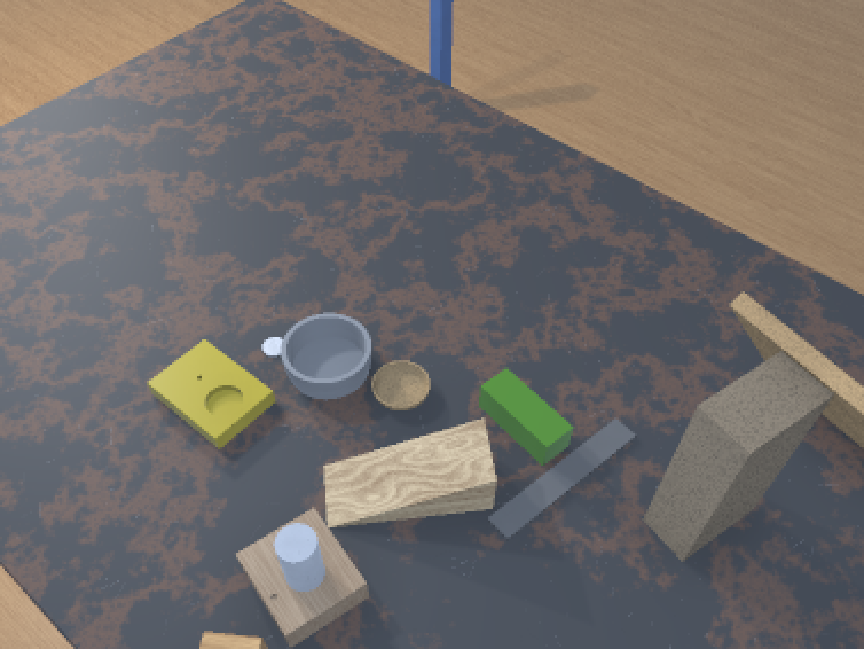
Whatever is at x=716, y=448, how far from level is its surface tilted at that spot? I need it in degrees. 90°
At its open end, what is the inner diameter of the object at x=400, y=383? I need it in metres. 0.050m
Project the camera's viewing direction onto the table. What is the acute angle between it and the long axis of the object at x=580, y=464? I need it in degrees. 50°
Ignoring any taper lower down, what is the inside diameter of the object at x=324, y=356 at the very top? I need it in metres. 0.073m
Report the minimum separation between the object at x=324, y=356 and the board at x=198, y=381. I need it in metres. 0.020m
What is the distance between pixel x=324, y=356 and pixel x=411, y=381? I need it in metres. 0.089m
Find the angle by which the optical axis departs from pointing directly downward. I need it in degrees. 41°
